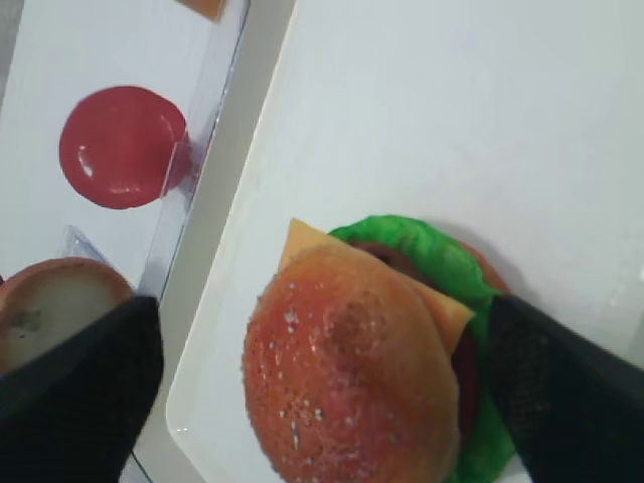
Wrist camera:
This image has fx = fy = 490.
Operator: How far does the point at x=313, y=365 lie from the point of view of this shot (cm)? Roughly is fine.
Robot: 15 centimeters
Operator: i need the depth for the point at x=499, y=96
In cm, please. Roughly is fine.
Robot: 21 centimeters
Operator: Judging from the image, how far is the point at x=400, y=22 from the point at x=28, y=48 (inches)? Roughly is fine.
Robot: 20 inches
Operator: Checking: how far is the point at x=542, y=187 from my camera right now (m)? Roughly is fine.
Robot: 0.20 meters
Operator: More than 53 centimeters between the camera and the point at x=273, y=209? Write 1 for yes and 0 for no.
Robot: 0
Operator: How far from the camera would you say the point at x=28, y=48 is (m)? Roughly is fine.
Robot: 0.58 meters
